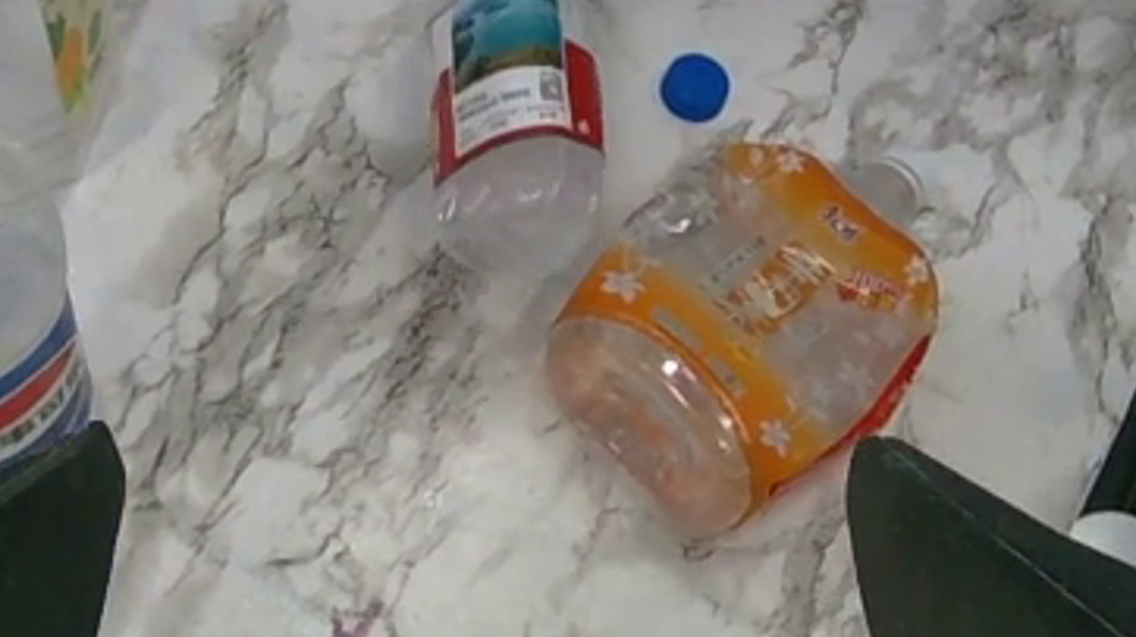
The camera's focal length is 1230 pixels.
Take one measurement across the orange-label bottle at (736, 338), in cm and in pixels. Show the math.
Actual span ≈ 14.5 cm
Opposite edges: (615, 460), (868, 207)
Span in the image = √((868 − 615)² + (460 − 207)²) = 358 px
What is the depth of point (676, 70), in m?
0.556
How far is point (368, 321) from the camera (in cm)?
48.3
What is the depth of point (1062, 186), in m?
0.581
